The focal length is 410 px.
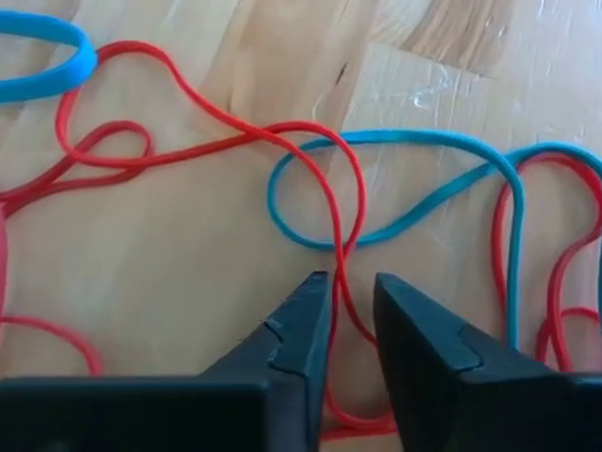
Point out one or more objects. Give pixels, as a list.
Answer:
- blue band (433, 136)

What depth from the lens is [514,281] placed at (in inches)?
4.31

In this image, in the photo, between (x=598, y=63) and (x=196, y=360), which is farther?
(x=598, y=63)

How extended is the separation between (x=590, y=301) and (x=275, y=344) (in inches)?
3.84

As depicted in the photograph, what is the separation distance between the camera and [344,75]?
125 millimetres

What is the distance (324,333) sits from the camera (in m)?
0.079

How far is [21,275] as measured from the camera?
10.6cm

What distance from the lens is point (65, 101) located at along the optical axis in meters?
0.116

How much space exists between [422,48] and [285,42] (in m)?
0.044

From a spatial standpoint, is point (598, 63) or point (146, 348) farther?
point (598, 63)

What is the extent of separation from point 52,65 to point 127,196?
46mm

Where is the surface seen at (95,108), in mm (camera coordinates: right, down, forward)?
(-58, -33, 118)

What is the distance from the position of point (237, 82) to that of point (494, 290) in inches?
3.76

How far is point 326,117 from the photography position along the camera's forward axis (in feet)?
0.397

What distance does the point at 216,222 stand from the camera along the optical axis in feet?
0.367

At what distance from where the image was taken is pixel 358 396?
10.3 cm

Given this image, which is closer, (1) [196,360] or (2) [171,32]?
(1) [196,360]

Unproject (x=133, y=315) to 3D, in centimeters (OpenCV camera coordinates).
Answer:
(-4.2, 2.3, 10.5)
